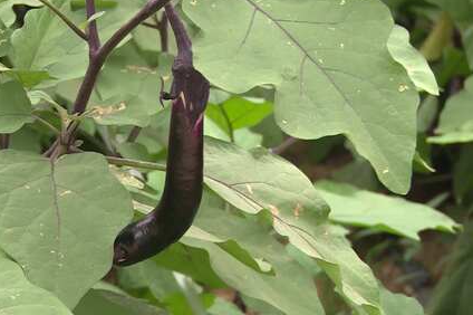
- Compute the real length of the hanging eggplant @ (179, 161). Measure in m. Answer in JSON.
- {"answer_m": 0.21}
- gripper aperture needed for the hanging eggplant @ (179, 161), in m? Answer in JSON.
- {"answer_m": 0.03}
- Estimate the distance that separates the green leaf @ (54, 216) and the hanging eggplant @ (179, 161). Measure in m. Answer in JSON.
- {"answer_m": 0.12}
